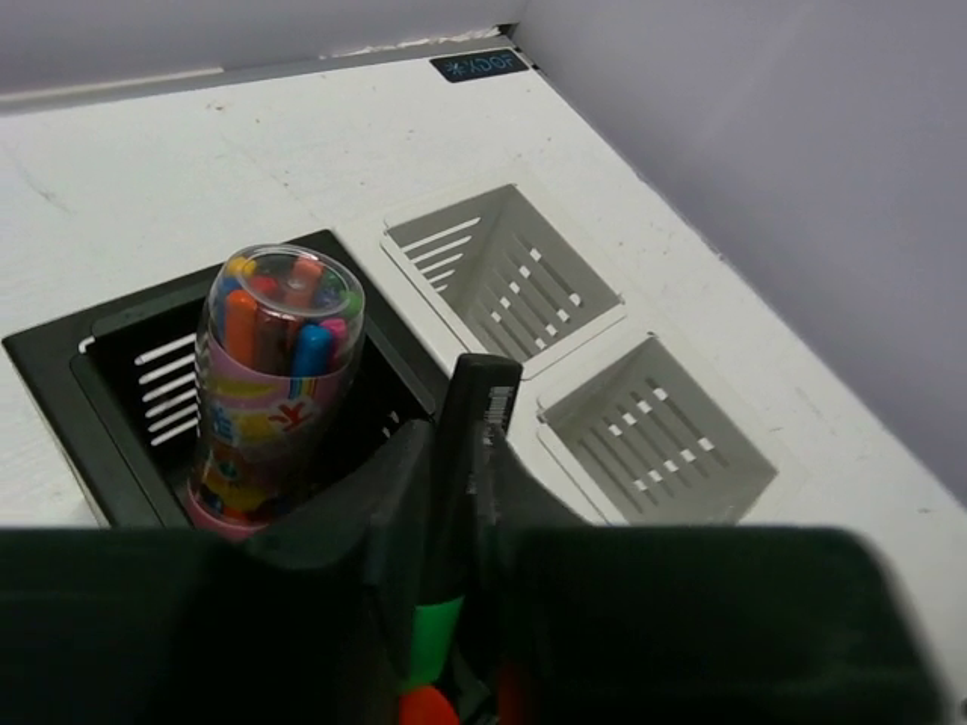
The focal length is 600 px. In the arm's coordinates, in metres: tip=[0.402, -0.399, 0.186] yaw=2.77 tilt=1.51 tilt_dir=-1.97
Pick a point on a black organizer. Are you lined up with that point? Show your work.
Black organizer: pixel (82, 376)
Spot straight below the gripper: (445, 442)
Gap right in the image: about -0.095 m
Gap up in the image: about 0.018 m
Image right, in the arm's axes = (cos(yaw), sin(yaw)) = (cos(2.77), sin(2.77)) = (-0.932, 0.363)
Image up, in the arm's axes = (-sin(yaw), cos(yaw)) = (-0.363, -0.932)
Move = gap right * image right + gap up * image up = -0.095 * (-0.932, 0.363) + 0.018 * (-0.363, -0.932) = (0.082, -0.051) m
New position = tip + move = (0.402, -0.399) + (0.082, -0.051) = (0.484, -0.450) m
Length of the move = sqrt(0.082^2 + (-0.051)^2) = 0.097 m
Lined up (within 0.02 m)? 0.097 >= 0.02, so no
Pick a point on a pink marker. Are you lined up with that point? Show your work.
Pink marker: pixel (337, 325)
Spot straight below the gripper: (445, 442)
Gap right in the image: about -0.032 m
Gap up in the image: about 0.038 m
Image right, in the arm's axes = (cos(yaw), sin(yaw)) = (cos(2.77), sin(2.77)) = (-0.932, 0.363)
Image up, in the arm's axes = (-sin(yaw), cos(yaw)) = (-0.363, -0.932)
Move = gap right * image right + gap up * image up = -0.032 * (-0.932, 0.363) + 0.038 * (-0.363, -0.932) = (0.016, -0.047) m
New position = tip + move = (0.402, -0.399) + (0.016, -0.047) = (0.418, -0.446) m
Length of the move = sqrt(0.016^2 + (-0.047)^2) = 0.050 m
Lined up (within 0.02 m)? 0.050 >= 0.02, so no
